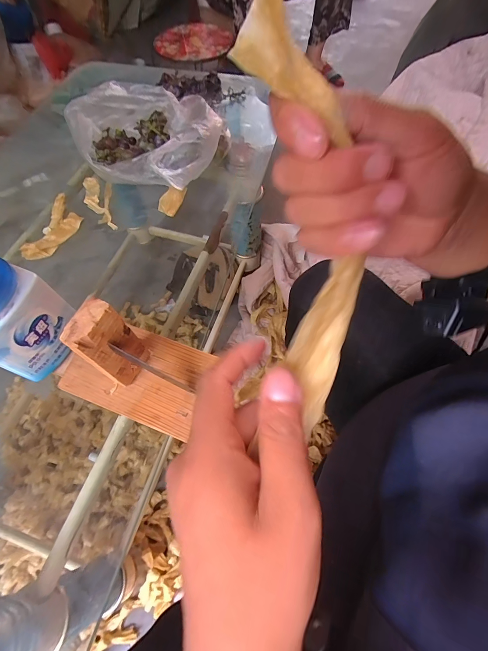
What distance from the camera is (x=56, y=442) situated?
68.1 centimetres

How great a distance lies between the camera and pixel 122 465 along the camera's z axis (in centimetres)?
66.8

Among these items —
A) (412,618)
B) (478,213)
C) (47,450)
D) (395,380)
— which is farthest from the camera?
(47,450)

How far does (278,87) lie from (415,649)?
26.3 centimetres

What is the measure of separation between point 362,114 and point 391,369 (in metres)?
0.301

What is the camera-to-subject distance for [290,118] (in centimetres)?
13.2

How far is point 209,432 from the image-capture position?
0.454 feet

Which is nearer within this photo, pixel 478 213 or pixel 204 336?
pixel 478 213

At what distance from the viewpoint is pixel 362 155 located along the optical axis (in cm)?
12.9

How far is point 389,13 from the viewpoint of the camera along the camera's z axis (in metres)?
1.691

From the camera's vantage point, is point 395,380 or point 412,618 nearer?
point 412,618

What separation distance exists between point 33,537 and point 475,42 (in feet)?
5.683

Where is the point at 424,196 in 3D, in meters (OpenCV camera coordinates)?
(0.092, -0.066, 0.158)

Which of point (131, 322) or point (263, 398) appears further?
point (131, 322)

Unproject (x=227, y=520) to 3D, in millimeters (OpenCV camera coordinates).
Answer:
(-7, 78, 123)

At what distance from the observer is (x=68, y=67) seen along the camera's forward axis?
4.401 ft

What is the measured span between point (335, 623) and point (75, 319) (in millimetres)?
263

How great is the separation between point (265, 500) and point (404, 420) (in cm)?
14.6

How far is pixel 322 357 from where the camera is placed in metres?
0.159

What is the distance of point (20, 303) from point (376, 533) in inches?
13.04

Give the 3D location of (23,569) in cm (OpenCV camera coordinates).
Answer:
(-42.8, 47.4, 60.4)

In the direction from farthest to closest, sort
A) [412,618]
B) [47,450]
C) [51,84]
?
[51,84]
[47,450]
[412,618]

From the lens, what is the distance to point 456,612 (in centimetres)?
14.8
